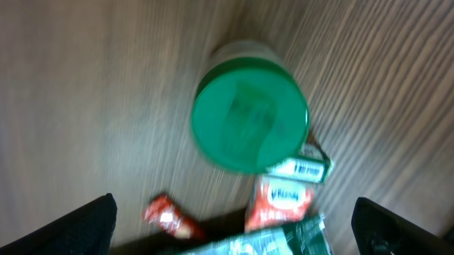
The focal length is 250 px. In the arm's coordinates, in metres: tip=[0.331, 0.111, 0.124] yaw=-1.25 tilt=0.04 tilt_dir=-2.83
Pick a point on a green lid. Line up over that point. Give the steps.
Green lid: at (250, 112)
Where the gripper would land: (234, 141)
Offset right in the picture ≈ 0.008 m
Offset up in the picture ≈ 0.018 m
Picture right, in the arm's axes = (cos(yaw), sin(yaw)) = (cos(-1.25), sin(-1.25)) = (0.315, -0.949)
Picture up, in the arm's axes = (-sin(yaw), cos(yaw)) = (0.949, 0.315)
Move = offset right × picture right + offset up × picture up = 0.008 × (0.315, -0.949) + 0.018 × (0.949, 0.315) = (0.020, -0.002) m
Target = tip + move = (0.331, 0.111) + (0.020, -0.002) = (0.351, 0.109) m
Distance to move = √(0.020² + (-0.002)²) = 0.02010 m
Lined up to begin with (within 0.02 m)? 0.02010 ≥ 0.02, so no
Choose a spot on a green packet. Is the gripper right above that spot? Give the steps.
Green packet: at (296, 238)
Where the gripper would land: (234, 141)
Offset right in the picture ≈ 0.061 m
Offset up in the picture ≈ -0.148 m
Picture right, in the arm's axes = (cos(yaw), sin(yaw)) = (cos(-1.25), sin(-1.25)) = (0.315, -0.949)
Picture up, in the arm's axes = (-sin(yaw), cos(yaw)) = (0.949, 0.315)
Move = offset right × picture right + offset up × picture up = 0.061 × (0.315, -0.949) + (-0.148) × (0.949, 0.315) = (-0.121, -0.105) m
Target = tip + move = (0.331, 0.111) + (-0.121, -0.105) = (0.210, 0.006) m
Distance to move = √((-0.121)² + (-0.105)²) = 0.160 m
Lined up (within 0.02 m)? 0.160 ≥ 0.02, so no
